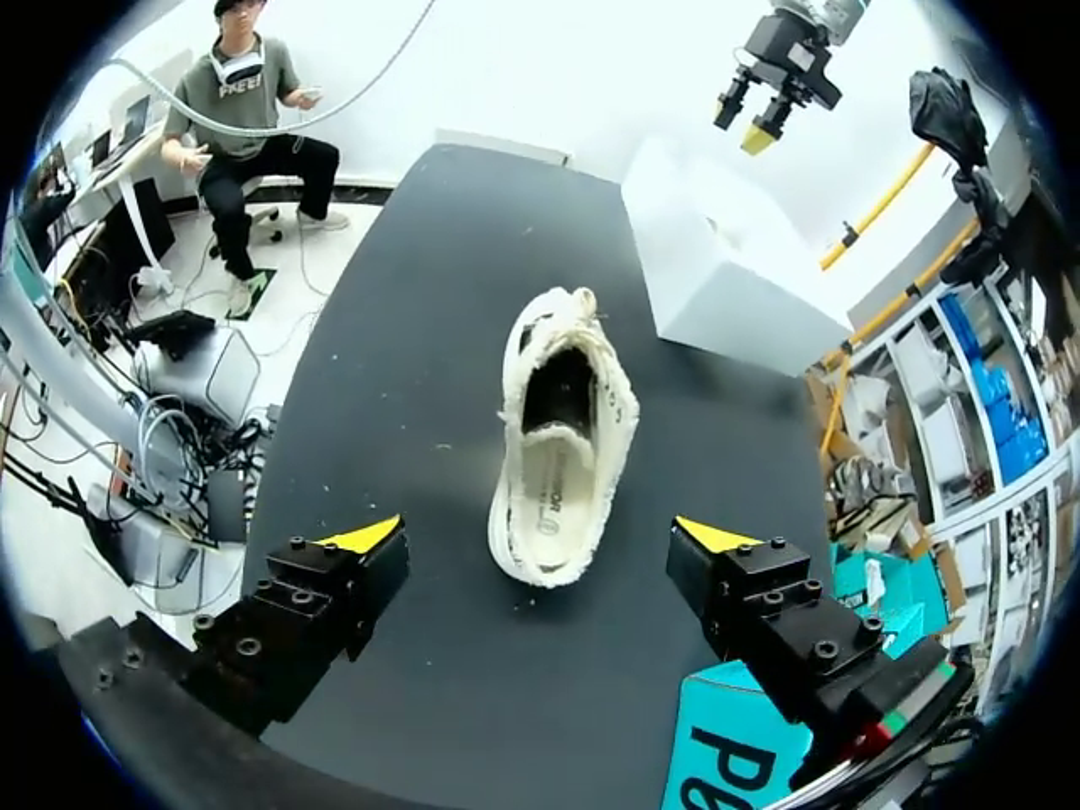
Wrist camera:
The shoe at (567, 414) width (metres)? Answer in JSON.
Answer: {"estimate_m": 0.083}
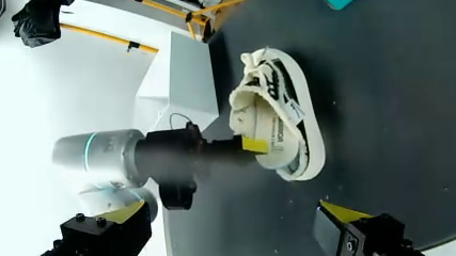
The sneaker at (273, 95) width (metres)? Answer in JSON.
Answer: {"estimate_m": 0.127}
